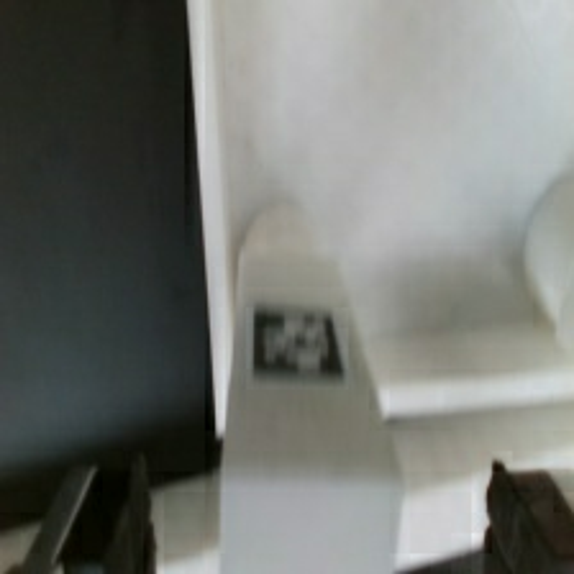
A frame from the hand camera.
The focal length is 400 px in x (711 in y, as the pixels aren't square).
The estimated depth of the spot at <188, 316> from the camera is 16.4 centimeters.
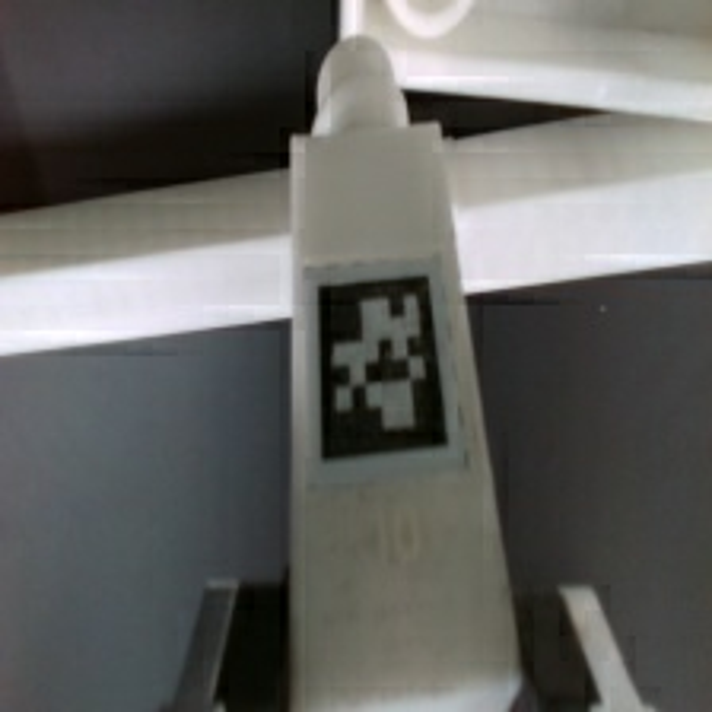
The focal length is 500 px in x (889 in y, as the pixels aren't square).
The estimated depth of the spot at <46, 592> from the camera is 30.9 centimeters.
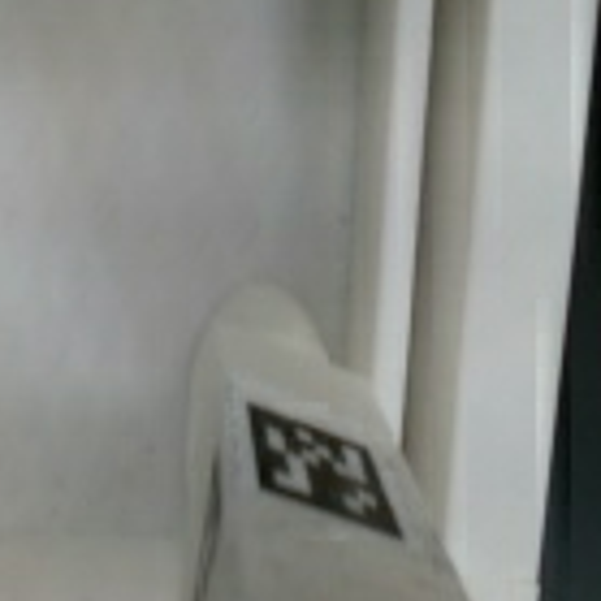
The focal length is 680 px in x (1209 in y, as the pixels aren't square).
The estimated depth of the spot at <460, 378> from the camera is 13.4 centimeters.
